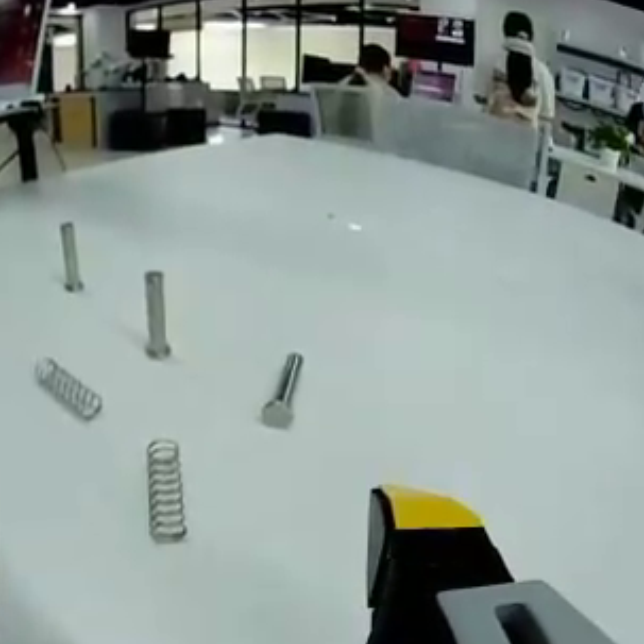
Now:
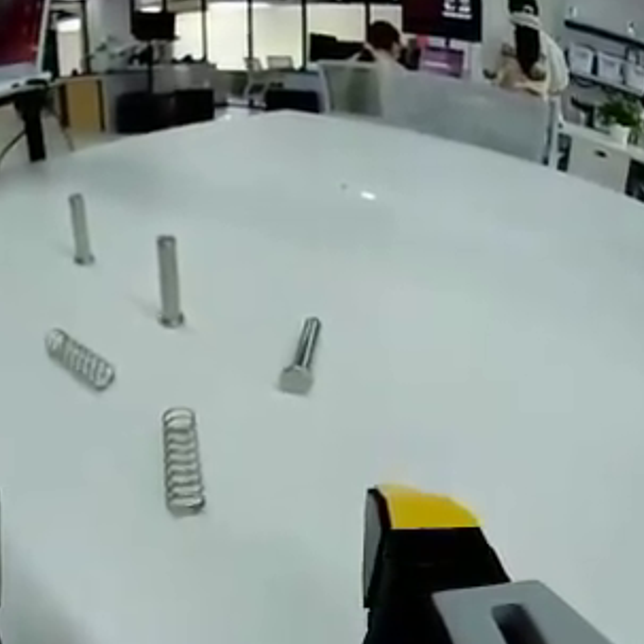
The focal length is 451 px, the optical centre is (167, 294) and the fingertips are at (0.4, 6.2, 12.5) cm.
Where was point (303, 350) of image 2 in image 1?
[284, 386]
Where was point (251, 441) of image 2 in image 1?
[234, 472]
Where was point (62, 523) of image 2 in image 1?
[52, 549]
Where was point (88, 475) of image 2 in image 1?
[76, 502]
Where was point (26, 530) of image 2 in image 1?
[20, 559]
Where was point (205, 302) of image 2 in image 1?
[192, 332]
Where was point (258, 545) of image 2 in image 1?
[240, 571]
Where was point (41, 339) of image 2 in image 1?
[30, 366]
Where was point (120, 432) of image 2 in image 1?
[105, 462]
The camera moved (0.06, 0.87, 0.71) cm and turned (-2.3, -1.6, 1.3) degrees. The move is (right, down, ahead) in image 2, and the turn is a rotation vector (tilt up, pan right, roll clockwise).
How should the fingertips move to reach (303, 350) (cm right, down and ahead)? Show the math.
In image 1: (284, 386)
Lens distortion: too large to triangulate
Depth ≈ 24.2 cm
Right of the camera ≈ 7.6 cm
Down from the camera ≈ 3.1 cm
From the fingertips = (right, down, depth) − fingertips = (7.6, 3.1, 24.2) − (0.4, 6.2, 12.5) = (7.2, -3.1, 11.7) cm
Is that point where the fingertips would close? no
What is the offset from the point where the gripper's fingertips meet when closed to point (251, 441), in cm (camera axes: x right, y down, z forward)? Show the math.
In image 1: (234, 472)
Lens distortion: small
With the camera's turn undone = (234, 472) rotated by (2.3, 1.6, -1.3) degrees = (250, 450)
Shift in y = 450 − 441 = 9 px, too small to triangulate
Depth ≈ 20.0 cm
Right of the camera ≈ 3.9 cm
Down from the camera ≈ 6.8 cm
From the fingertips = (right, down, depth) − fingertips = (3.9, 6.8, 20.0) − (0.4, 6.2, 12.5) = (3.5, 0.6, 7.5) cm
Is that point where the fingertips would close? no
